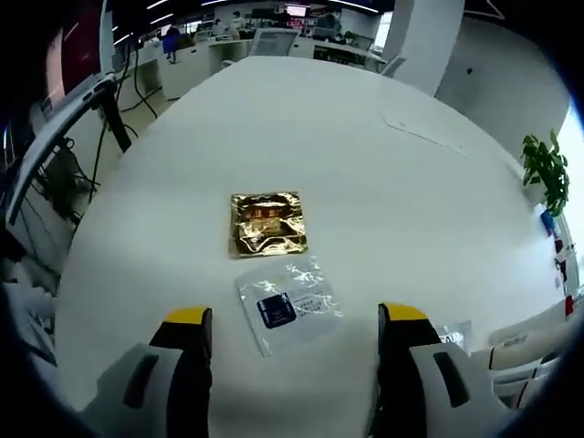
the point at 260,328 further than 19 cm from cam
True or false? False.
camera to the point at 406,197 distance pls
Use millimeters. Approx. 204 mm.
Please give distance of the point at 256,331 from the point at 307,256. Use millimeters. Approx. 71 mm.
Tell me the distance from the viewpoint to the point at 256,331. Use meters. Approx. 0.119 m.
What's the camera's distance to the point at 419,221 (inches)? Approx. 7.3 in.
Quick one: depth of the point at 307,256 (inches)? Approx. 6.1 in.
